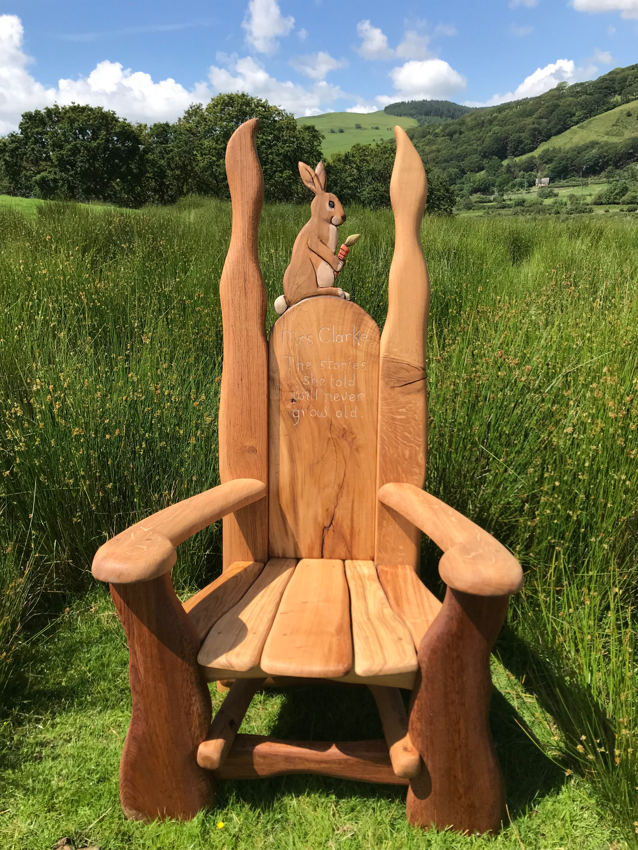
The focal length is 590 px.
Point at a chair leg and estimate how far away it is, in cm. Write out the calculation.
Location: (162, 706)
Endpoints: (155, 579), (170, 817)
Apparent span = sqrt((170 - 155)**2 + (817 - 579)**2) = 238 px
Actual span ~ 53.7 cm
Distance from the camera = focal length * actual span / apparent span = 590 * 53.7 / 238 = 133.1 cm
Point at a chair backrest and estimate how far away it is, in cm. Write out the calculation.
Location: (324, 392)
Endpoints: (253, 120), (324, 555)
Apparent span = sqrt((324 - 253)**2 + (555 - 120)**2) = 441 px
Actual span ~ 129.9 cm
Distance from the camera = focal length * actual span / apparent span = 590 * 129.9 / 441 = 173.8 cm
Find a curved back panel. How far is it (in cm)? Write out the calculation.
Location: (322, 431)
Endpoints: (320, 556), (325, 296)
Apparent span = sqrt((325 - 320)**2 + (556 - 296)**2) = 260 px
Actual span ~ 77.4 cm
Distance from the camera = focal length * actual span / apparent span = 590 * 77.4 / 260 = 175.6 cm
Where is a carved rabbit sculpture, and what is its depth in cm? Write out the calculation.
Location: (315, 246)
Endpoints: (306, 297), (322, 162)
Apparent span = sqrt((322 - 306)**2 + (297 - 162)**2) = 136 px
Actual span ~ 39.9 cm
Distance from the camera = focal length * actual span / apparent span = 590 * 39.9 / 136 = 173.1 cm
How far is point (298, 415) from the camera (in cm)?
175.7
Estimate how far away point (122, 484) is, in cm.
231.3
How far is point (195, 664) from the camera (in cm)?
130.2
